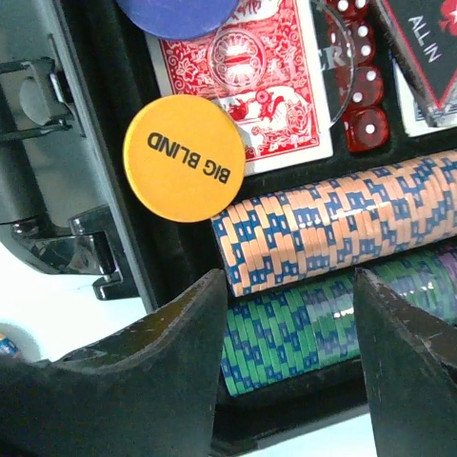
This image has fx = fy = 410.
Tell me the distance between the camera and the yellow disc near (185,149). In metres, please. 0.153 m
Estimate how much forward motion is left before the fingertips draw even with the blue disc near (176,19). In metres, please. 0.066 m
what sideways move puts the gripper in line with the blue disc near (176,19) in metres? left 0.040 m
Sideways, where's the yellow disc near (185,149) compared to the fingertips in metres? left 0.039 m
